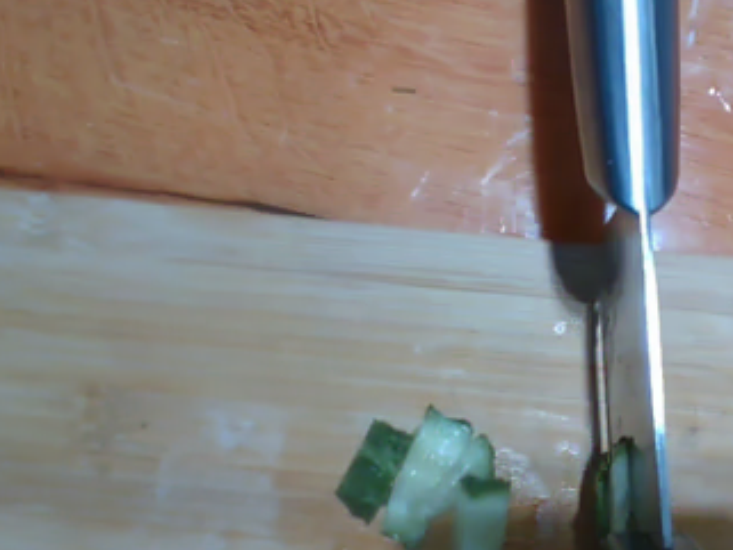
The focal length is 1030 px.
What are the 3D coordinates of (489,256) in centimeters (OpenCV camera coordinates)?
(3.5, -0.5, 29.5)

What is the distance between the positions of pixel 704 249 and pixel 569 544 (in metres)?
0.10

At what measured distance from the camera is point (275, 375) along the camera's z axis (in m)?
0.30

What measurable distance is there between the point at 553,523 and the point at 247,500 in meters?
0.09

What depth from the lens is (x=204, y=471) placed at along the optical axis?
300 millimetres

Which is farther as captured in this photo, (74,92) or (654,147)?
(74,92)

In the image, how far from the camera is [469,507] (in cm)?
28.1

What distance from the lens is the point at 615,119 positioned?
0.637 feet

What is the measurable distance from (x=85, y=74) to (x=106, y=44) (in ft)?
0.04

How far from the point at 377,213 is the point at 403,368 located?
5.2 cm

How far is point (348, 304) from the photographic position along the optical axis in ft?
0.98

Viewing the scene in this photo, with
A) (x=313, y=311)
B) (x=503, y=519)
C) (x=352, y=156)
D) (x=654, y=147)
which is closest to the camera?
(x=654, y=147)

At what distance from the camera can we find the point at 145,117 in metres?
0.33

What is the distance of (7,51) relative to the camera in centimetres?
34.2

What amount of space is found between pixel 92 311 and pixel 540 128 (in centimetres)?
14.3

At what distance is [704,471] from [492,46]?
0.14 meters

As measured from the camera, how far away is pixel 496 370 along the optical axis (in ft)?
0.95

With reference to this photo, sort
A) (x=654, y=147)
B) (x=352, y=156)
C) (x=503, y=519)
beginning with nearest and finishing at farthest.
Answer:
(x=654, y=147) < (x=503, y=519) < (x=352, y=156)

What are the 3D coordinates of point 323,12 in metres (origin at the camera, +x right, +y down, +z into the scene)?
(-0.013, -0.081, 0.328)

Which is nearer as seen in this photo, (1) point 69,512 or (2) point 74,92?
(1) point 69,512

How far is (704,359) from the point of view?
282 mm

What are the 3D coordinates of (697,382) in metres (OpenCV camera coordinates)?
(0.093, 0.030, 0.281)
